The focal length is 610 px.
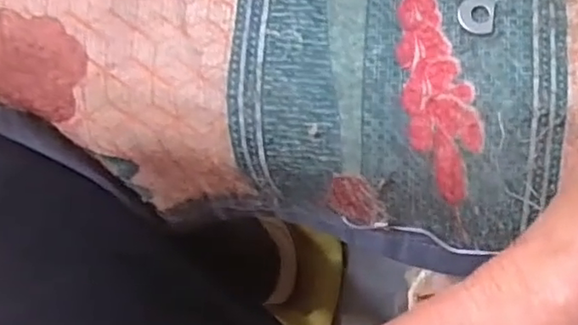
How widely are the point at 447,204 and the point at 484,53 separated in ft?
0.224

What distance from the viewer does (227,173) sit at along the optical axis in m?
0.292

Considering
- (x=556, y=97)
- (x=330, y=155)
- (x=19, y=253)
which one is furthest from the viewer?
(x=19, y=253)

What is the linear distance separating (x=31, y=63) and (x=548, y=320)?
232 millimetres

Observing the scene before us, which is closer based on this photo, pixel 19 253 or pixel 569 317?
pixel 569 317

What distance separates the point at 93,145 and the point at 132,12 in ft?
0.200

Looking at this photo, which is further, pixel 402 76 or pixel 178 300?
pixel 178 300

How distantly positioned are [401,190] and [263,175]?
62 mm

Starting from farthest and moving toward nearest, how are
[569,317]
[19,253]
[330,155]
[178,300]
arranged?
1. [178,300]
2. [19,253]
3. [330,155]
4. [569,317]

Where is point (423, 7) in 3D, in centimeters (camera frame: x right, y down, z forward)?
(5.7, -6.6, 24.9)

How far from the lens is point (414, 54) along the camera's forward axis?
9.70 inches

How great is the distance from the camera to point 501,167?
245 mm

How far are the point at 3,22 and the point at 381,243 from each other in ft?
0.645

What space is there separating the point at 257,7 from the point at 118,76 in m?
0.064

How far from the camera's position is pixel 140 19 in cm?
26.8

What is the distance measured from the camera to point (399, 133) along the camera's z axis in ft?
0.819

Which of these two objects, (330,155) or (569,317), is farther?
(330,155)

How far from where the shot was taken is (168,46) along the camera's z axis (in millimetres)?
266

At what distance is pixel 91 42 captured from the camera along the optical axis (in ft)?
0.892

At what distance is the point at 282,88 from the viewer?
0.840 ft

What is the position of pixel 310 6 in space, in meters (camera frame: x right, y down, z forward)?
(0.010, -0.067, 0.257)

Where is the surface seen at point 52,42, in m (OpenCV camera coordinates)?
(-0.099, -0.052, 0.277)

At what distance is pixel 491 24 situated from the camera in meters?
0.242
